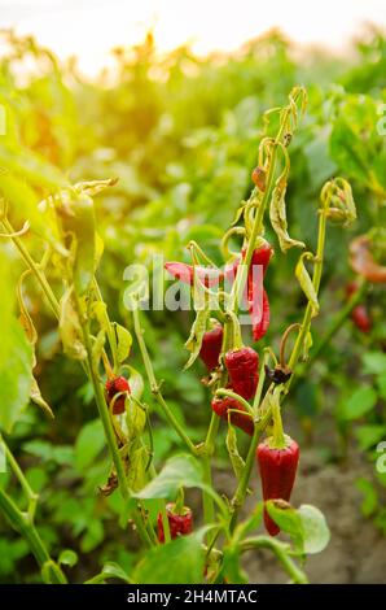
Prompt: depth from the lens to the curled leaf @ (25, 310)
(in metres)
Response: Close to 1.126 metres.

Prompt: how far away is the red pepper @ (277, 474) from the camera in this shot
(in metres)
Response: That's 1.138 metres.

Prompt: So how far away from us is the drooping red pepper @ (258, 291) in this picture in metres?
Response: Close to 1.157 metres.

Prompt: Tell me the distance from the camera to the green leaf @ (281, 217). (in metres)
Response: Roughly 1.101 metres.

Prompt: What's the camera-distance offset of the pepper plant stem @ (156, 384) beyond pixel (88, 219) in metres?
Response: 0.194 metres.

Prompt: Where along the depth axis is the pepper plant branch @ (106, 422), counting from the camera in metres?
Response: Roughly 1.089 metres from the viewpoint.

